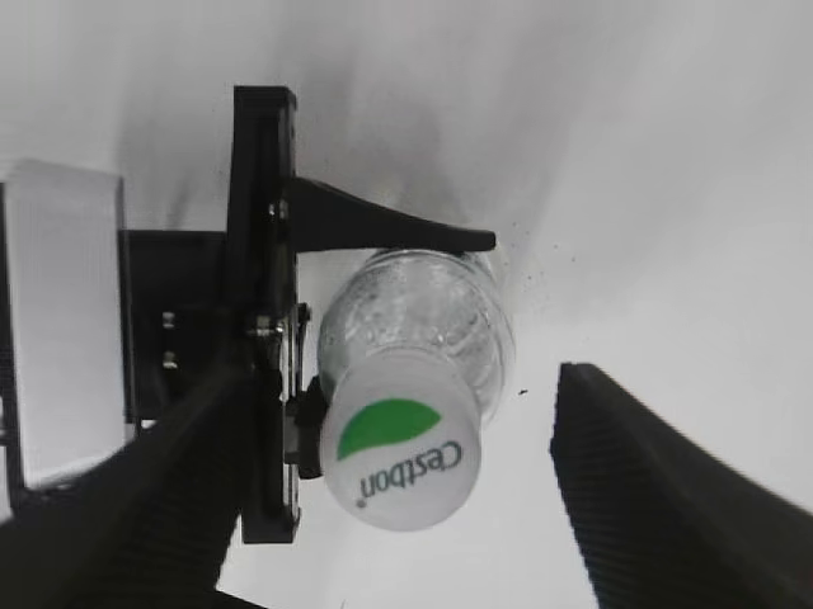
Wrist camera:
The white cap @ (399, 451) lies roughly 7 mm from the fingertips.
